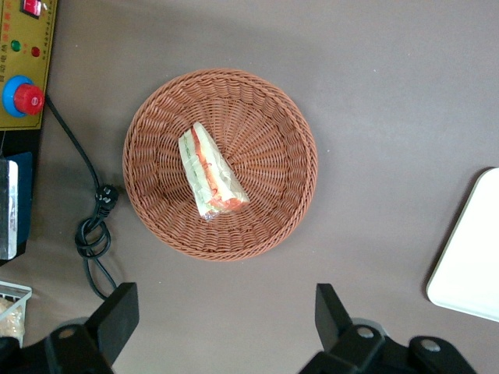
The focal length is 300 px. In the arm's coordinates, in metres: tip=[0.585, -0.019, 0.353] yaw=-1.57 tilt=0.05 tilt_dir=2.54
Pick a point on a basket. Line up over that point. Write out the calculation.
Basket: pixel (267, 156)
Where the gripper would land: (249, 179)
Gap right in the image ≈ 0.030 m
Gap up in the image ≈ 0.038 m
Image right, in the arm's axes = (cos(yaw), sin(yaw)) = (cos(-1.57), sin(-1.57)) = (0.001, -1.000)
Image up, in the arm's axes = (-sin(yaw), cos(yaw)) = (1.000, 0.001)
Move = gap right · image right + gap up · image up = 0.030 · (0.001, -1.000) + 0.038 · (1.000, 0.001) = (0.038, -0.030) m
Target = tip + move = (0.585, -0.019) + (0.038, -0.030) = (0.623, -0.049) m
Length of the move = √(0.038² + (-0.030)²) = 0.048 m
Already lined up (within 0.02 m)? 0.048 ≥ 0.02, so no
